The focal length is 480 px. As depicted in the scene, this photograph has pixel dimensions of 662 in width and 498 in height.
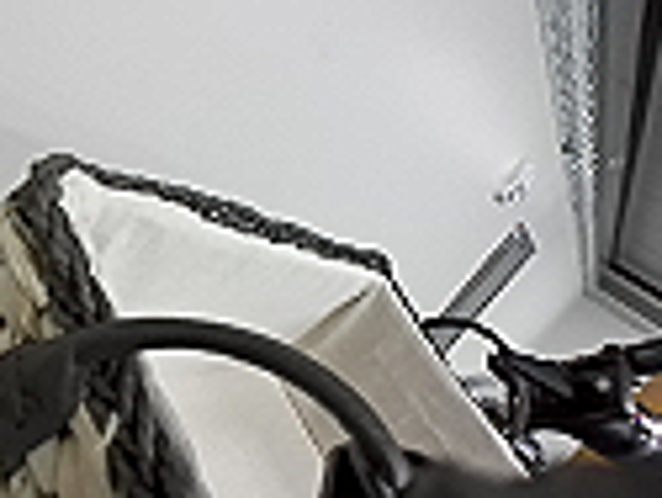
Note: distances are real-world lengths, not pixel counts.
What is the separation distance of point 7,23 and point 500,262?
5.702ft

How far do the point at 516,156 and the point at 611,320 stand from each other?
9.738ft

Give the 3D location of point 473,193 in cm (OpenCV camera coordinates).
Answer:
(36.3, -14.2, 126.9)

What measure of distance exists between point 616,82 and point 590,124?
118 millimetres

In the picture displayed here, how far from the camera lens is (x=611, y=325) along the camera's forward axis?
3.69 metres

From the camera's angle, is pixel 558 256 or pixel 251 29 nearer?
pixel 251 29

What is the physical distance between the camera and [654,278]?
3.57m

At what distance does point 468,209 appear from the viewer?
4.314ft

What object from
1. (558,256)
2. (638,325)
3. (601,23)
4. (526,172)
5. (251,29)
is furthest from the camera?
(638,325)

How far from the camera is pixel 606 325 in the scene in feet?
12.13

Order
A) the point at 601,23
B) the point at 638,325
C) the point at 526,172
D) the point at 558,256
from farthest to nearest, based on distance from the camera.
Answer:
1. the point at 638,325
2. the point at 558,256
3. the point at 526,172
4. the point at 601,23

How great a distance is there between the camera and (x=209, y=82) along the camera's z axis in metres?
0.53

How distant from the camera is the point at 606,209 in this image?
2295 millimetres

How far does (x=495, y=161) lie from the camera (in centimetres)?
123.1

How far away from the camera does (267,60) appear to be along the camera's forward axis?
0.57m

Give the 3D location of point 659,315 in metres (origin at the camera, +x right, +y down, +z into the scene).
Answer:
(2.314, 0.474, 3.609)

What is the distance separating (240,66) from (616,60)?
107.3 centimetres

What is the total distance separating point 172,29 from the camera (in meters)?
0.47

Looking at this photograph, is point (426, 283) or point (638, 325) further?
point (638, 325)

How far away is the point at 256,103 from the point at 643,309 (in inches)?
153.86

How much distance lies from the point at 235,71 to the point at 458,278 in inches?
48.54

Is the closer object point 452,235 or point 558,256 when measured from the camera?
point 452,235

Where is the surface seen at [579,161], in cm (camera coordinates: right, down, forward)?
(77.9, -27.5, 159.4)
